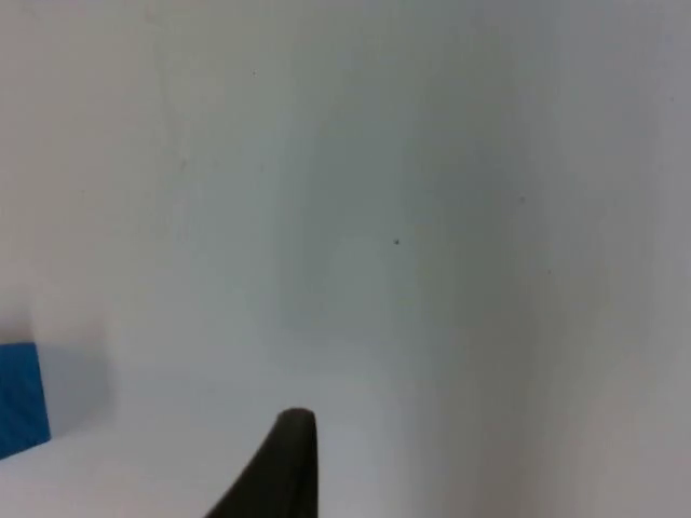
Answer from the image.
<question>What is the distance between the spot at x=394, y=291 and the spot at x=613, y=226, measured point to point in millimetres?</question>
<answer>Roughly 109 mm</answer>
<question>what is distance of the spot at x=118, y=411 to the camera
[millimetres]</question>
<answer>Roughly 327 mm</answer>
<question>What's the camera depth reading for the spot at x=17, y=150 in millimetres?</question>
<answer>Roughly 342 mm</answer>
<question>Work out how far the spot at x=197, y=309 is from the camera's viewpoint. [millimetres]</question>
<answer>Roughly 329 mm</answer>
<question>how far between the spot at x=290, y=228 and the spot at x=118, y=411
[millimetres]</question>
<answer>Roughly 125 mm</answer>
